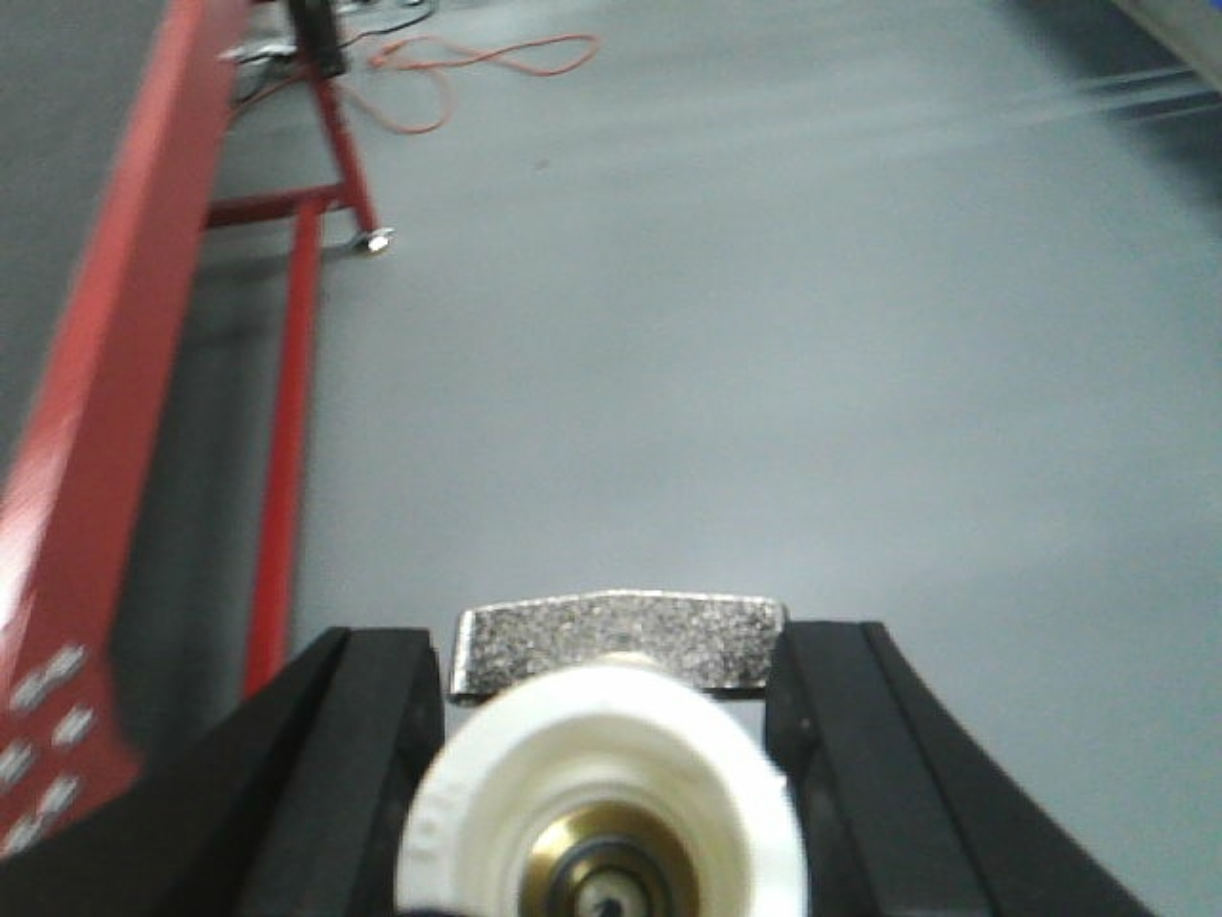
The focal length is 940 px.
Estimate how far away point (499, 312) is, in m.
1.719
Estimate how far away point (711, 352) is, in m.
1.622
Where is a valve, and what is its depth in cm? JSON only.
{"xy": [602, 791], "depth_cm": 12.2}
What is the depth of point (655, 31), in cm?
231.9
